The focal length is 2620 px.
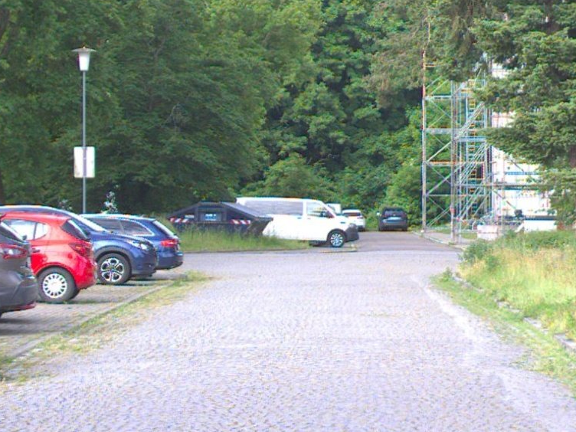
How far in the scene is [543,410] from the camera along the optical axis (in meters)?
20.3

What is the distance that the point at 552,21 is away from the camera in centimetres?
6448

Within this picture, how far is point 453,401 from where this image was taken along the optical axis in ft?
67.6

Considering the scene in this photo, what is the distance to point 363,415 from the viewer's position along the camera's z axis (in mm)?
19136

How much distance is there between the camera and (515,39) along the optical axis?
213 feet

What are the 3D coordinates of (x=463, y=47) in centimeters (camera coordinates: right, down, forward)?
(454, -431, 6762)

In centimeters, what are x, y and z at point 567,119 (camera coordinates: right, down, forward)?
(694, -237, 6484)

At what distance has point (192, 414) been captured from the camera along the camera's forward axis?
1942 cm

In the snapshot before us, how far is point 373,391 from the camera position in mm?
21627

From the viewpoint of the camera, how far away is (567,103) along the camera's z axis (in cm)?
6521

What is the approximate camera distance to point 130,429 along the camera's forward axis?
1816cm

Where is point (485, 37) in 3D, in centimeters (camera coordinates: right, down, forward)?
(503, -452, 6674)
